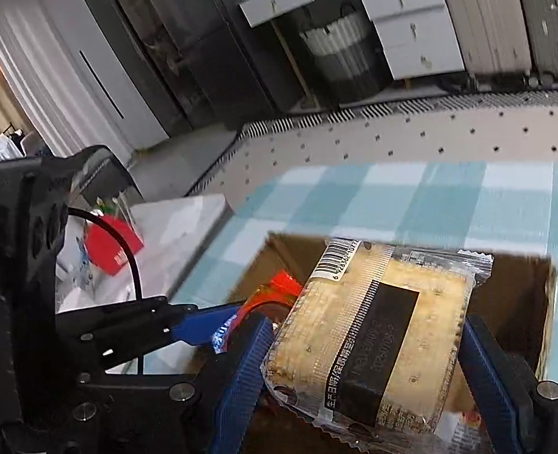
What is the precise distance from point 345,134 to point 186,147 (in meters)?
1.65

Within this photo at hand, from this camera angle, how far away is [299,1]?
1.61 meters

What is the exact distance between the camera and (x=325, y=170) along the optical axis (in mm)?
583

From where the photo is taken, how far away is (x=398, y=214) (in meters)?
0.41

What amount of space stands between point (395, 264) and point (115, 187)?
211.7 centimetres

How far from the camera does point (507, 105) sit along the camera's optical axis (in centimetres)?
126.8

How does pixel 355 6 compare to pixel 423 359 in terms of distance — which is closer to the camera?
pixel 423 359

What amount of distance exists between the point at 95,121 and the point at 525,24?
3767 mm

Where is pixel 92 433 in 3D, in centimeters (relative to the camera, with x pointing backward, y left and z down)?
(-6.6, 4.8, 4.7)

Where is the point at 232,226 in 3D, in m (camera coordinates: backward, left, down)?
(-0.601, 0.079, -0.001)

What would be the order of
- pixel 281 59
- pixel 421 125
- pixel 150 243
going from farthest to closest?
pixel 281 59 > pixel 421 125 > pixel 150 243

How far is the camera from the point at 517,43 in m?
1.16

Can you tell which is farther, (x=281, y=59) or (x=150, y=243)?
(x=281, y=59)

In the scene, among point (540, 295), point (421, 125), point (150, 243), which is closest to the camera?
point (540, 295)

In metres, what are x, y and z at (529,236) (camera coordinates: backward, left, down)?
(-0.284, -0.240, 0.009)

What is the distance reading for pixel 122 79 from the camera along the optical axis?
2.94 metres

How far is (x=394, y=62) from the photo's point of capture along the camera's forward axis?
1645mm

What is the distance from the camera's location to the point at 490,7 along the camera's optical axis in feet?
3.64

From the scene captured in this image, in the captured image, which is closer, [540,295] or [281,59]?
[540,295]

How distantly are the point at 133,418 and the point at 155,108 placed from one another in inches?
134.67

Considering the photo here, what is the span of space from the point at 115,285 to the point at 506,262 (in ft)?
3.08

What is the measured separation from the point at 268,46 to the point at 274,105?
395 millimetres

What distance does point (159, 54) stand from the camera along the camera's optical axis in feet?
8.33
